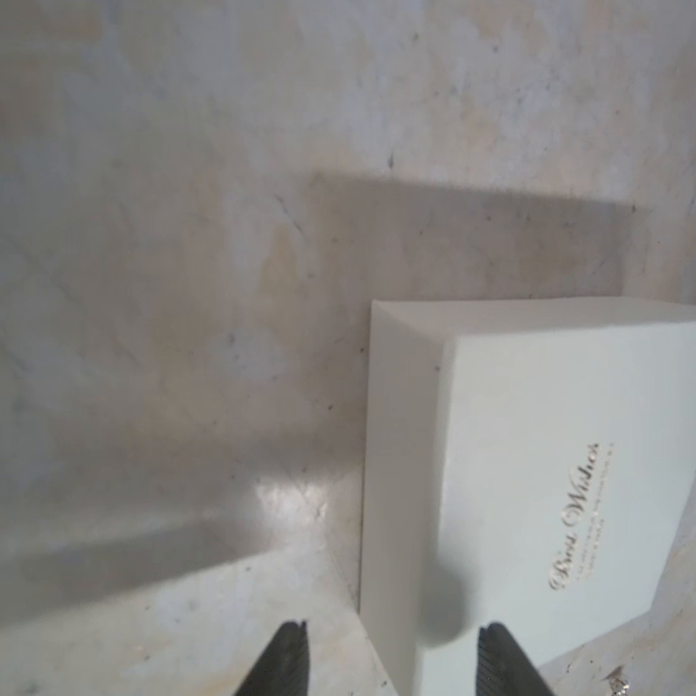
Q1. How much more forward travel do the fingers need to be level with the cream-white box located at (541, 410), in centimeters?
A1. 1.5

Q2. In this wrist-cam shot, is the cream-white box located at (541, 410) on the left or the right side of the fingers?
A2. right

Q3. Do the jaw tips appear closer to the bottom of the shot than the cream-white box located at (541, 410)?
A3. yes

